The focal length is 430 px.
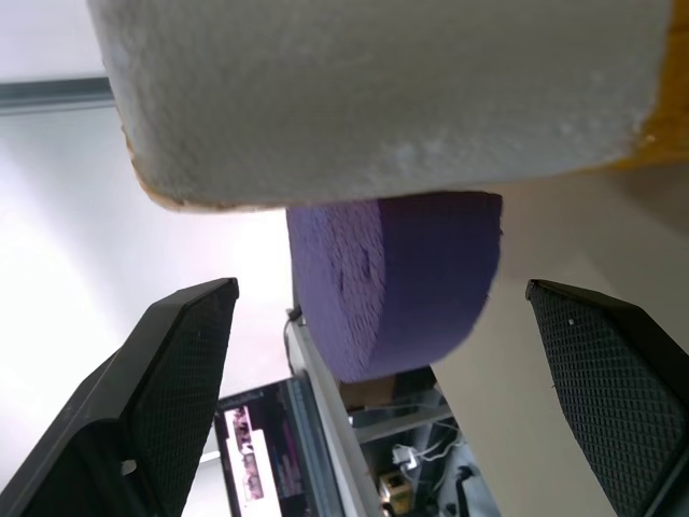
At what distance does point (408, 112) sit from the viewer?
6.4 centimetres

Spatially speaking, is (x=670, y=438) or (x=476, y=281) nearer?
(x=670, y=438)

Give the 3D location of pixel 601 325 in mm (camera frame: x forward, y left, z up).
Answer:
(74, -45, -12)

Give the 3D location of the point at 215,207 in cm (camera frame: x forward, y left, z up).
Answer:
(7.0, 2.1, 0.8)

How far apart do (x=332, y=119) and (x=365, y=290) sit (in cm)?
4.2

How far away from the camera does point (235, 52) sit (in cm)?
6.0

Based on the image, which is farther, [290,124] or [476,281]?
[476,281]

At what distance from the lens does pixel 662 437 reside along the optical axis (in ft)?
0.200

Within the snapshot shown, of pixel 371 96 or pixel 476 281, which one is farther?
pixel 476 281

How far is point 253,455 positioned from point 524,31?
119.8cm

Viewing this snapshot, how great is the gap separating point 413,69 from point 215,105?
0.030 m

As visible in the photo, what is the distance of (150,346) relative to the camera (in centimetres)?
6.6

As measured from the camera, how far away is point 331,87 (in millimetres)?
61

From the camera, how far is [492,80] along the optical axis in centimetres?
6.4

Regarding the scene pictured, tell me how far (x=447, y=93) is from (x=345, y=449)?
0.858 metres

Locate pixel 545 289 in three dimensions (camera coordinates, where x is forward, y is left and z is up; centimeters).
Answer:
(9.2, -4.4, -0.7)

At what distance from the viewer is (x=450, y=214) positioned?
0.271 ft

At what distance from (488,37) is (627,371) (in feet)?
0.183

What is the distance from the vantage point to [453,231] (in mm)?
85

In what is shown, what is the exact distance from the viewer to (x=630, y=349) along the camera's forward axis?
0.067m
